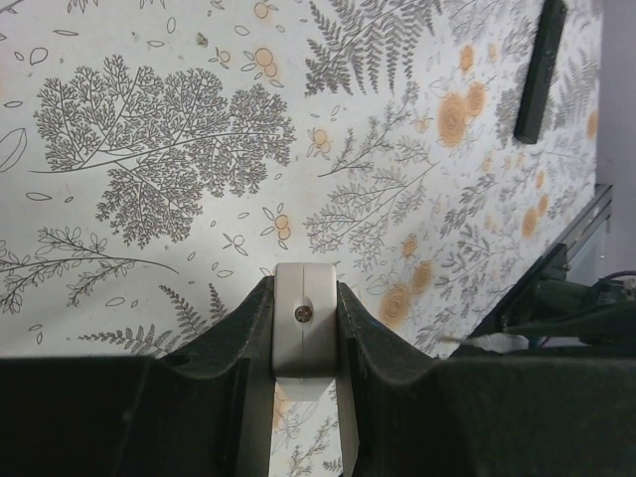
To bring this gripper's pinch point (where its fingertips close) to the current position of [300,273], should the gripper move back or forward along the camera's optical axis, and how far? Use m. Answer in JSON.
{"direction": "back", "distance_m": 0.029}

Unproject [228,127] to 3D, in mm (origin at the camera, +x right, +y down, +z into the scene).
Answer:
(-45, -63, 213)

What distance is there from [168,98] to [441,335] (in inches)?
13.14

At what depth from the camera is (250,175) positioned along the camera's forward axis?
0.743 feet

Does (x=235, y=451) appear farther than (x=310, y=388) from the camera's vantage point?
No

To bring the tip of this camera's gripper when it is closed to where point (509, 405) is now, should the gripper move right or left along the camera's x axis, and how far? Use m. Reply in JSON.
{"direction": "right", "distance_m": 0.017}

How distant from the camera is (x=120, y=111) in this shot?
178 mm

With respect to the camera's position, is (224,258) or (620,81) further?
(620,81)

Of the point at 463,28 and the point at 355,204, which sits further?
the point at 463,28

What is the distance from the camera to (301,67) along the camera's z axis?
23.5 centimetres

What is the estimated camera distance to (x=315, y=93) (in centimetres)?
24.5

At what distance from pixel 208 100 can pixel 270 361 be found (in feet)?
0.484

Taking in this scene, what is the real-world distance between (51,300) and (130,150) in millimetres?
77

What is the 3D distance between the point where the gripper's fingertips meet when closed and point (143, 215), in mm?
97

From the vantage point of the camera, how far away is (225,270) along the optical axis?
0.227m

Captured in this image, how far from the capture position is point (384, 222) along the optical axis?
308 millimetres

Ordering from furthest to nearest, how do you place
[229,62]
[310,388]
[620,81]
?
[620,81] > [229,62] > [310,388]

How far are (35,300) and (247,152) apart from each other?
0.127 m

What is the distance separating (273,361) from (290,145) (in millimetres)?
160

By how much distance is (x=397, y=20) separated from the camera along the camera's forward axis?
0.279 m

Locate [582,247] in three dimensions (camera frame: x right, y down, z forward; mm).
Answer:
(446, 9, 630)

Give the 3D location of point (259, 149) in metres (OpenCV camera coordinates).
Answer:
(-0.029, -0.054, 0.227)

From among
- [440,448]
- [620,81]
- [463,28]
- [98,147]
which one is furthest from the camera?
[620,81]

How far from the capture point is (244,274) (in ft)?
0.774

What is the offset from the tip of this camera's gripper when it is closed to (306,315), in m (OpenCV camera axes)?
(0.000, 0.004, -0.035)

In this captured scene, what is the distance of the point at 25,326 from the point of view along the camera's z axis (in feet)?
0.556

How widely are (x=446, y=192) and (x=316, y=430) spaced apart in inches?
9.18
